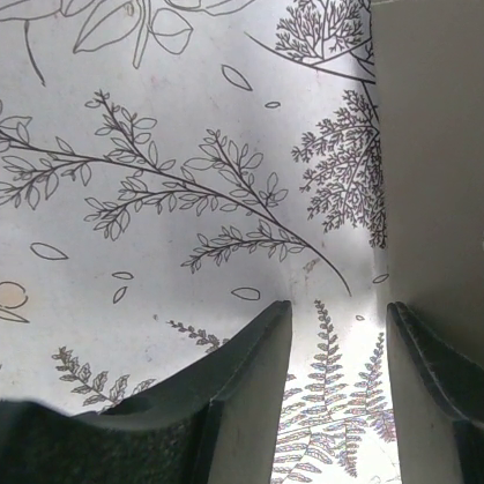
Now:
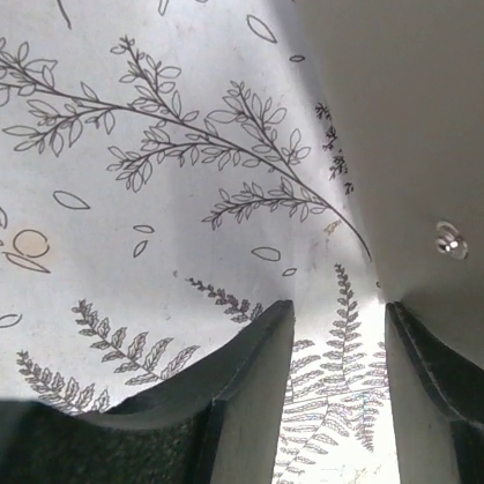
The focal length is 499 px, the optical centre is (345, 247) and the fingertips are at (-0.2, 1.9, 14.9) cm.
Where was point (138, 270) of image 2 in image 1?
[118, 315]
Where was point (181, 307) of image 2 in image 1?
[162, 349]
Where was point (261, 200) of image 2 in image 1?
[240, 242]
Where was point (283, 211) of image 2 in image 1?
[262, 252]
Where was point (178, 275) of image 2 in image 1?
[158, 318]
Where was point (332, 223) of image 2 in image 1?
[310, 261]
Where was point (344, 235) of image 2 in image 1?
[324, 272]
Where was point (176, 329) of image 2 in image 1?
[157, 370]
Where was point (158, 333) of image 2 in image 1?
[140, 375]
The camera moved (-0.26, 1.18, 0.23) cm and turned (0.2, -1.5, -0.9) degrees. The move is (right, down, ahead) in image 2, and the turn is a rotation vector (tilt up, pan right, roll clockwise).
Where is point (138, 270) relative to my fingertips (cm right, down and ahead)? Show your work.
Match in image 1: (118, 315)
Lens distortion: small
Without the rotation = (118, 315) rotated by (-0.2, 1.5, 0.9) degrees = (132, 313)
Shift in y = 313 - 270 = 43 px
Pixels from centre = 313 - 247 = 66 px
Depth = (focal length × move down - pixels from centre × move ahead) / shift = (499 × 1.18 - 66 × 0.23) / 43 = (588.82 - 15.18) / 43 = 573.64 / 43 = 13.3 cm
Right of the camera = (x - centre x) × depth / focal length = (138 - 345) × 13.3 / 499 = -5.5 cm
Down from the camera = (y - centre y) × depth / focal length = (270 - 247) × 13.3 / 499 = 0.6 cm
From the fingertips = (right, down, depth) - fingertips = (-5.5, 0.6, 13.3) - (-0.2, 1.9, 14.9) = (-5.3, -1.3, -1.6) cm
Would the fingertips close on that exact spot? no
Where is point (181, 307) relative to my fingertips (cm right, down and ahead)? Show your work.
Match in image 1: (162, 349)
Lens distortion: small
Without the rotation = (162, 349) rotated by (-0.2, 1.5, 0.9) degrees = (175, 347)
Shift in y = 347 - 307 = 40 px
Pixels from centre = 347 - 247 = 100 px
Depth = (focal length × move down - pixels from centre × move ahead) / shift = (499 × 1.18 - 100 × 0.23) / 40 = (588.82 - 23) / 40 = 565.82 / 40 = 14.1 cm
Right of the camera = (x - centre x) × depth / focal length = (181 - 345) × 14.1 / 499 = -4.6 cm
Down from the camera = (y - centre y) × depth / focal length = (307 - 247) × 14.1 / 499 = 1.7 cm
From the fingertips = (right, down, depth) - fingertips = (-4.6, 1.7, 14.1) - (-0.2, 1.9, 14.9) = (-4.4, -0.2, -0.8) cm
Would the fingertips close on that exact spot? maybe
